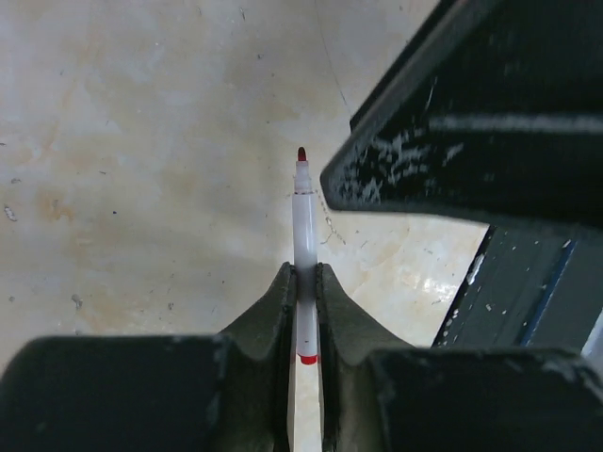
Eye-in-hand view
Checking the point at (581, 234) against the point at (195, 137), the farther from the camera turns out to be the point at (195, 137).
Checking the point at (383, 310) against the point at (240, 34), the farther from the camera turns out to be the point at (383, 310).
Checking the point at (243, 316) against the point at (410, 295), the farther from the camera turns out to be the point at (410, 295).
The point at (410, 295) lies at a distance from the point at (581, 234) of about 142 millimetres.
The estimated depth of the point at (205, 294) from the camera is 171 millimetres.
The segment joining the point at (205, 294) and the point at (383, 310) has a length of 97 millimetres.
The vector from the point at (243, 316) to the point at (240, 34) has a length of 119 millimetres.
